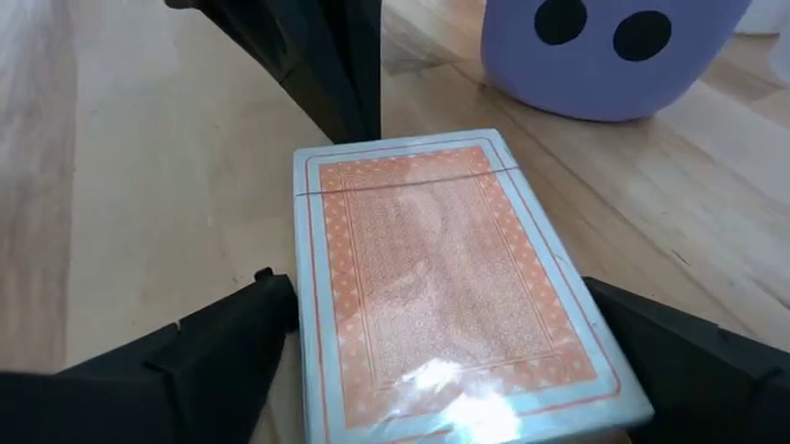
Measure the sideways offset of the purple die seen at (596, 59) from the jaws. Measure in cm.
Something like 5.8 centimeters right.
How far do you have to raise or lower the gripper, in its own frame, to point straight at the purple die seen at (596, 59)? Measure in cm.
It's 6.0 centimeters up.
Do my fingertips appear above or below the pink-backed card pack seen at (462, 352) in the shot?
The fingertips appear above the pink-backed card pack seen at (462, 352) in the shot.
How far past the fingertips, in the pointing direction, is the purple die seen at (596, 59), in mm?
51 millimeters from the fingertips.
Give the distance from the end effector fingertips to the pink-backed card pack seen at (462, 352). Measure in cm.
Distance is 3.5 centimeters.
